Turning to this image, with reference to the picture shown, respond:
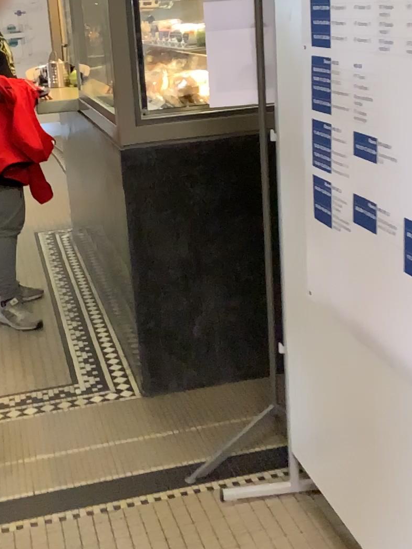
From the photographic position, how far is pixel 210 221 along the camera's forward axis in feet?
9.79

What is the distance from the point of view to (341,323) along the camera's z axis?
1.93 metres

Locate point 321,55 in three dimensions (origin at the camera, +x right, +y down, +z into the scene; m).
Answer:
(0.25, -0.47, 1.82)

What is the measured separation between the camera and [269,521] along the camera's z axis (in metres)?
2.36

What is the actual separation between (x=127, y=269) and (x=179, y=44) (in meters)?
0.94

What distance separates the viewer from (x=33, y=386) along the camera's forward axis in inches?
130

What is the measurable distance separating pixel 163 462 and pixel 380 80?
153 cm

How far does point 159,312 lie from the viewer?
9.98 feet

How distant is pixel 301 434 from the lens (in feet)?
7.67

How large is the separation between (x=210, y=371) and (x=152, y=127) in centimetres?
94

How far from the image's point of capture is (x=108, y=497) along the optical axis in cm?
252

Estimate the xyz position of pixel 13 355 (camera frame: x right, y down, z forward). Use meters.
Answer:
(-0.84, 0.35, 3.64)

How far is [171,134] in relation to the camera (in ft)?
9.39

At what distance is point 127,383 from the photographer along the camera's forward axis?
3297mm

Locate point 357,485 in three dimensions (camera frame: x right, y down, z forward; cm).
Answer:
(35, 49, 199)
